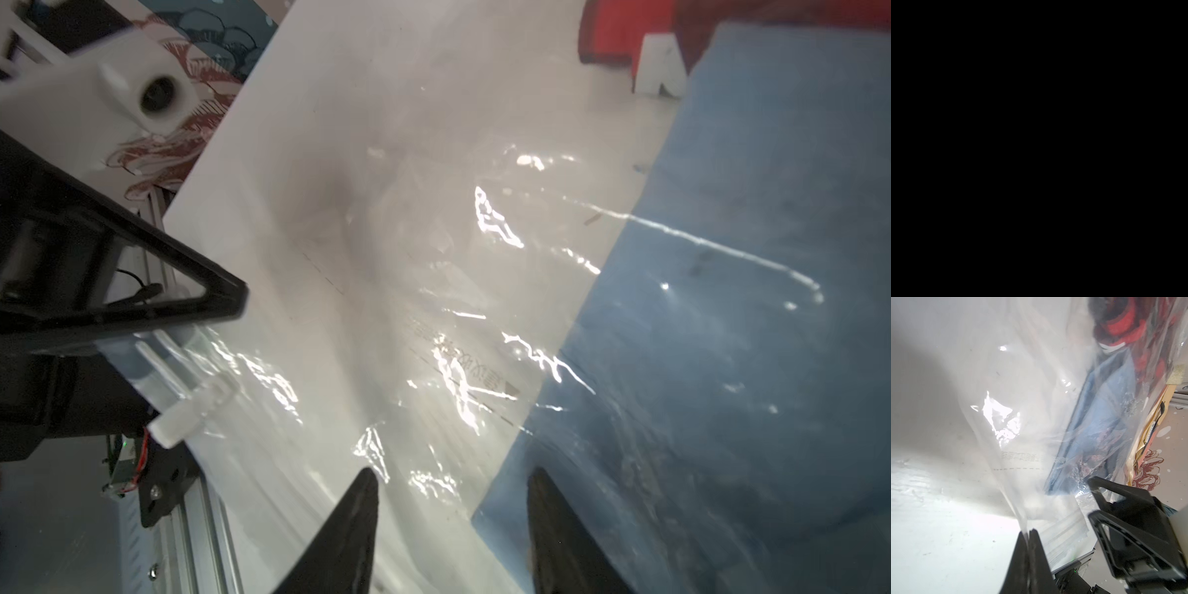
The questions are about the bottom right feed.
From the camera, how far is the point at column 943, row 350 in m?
0.087
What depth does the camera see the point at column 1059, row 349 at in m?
0.146
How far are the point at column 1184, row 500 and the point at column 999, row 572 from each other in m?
0.779
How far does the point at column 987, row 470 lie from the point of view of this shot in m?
0.143
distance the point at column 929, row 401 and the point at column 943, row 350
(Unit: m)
0.028
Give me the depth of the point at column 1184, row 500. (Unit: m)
0.699
